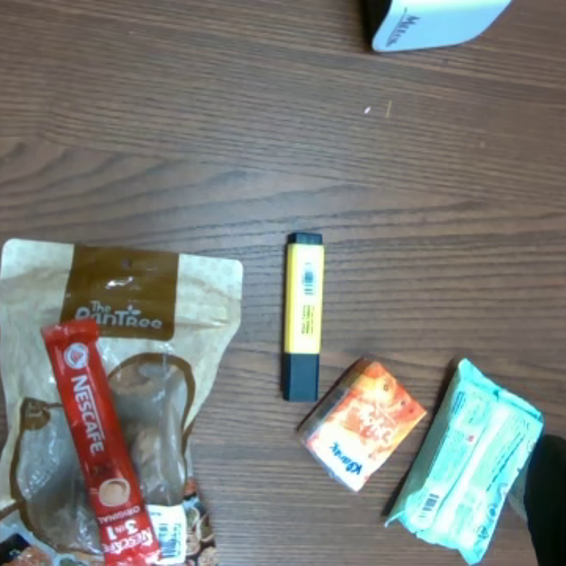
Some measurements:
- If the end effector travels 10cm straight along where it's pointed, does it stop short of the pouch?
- Yes.
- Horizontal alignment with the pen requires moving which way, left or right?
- Right.
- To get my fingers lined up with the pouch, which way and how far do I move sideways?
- 8.0cm left.
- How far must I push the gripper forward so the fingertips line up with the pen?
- Around 23.5cm.
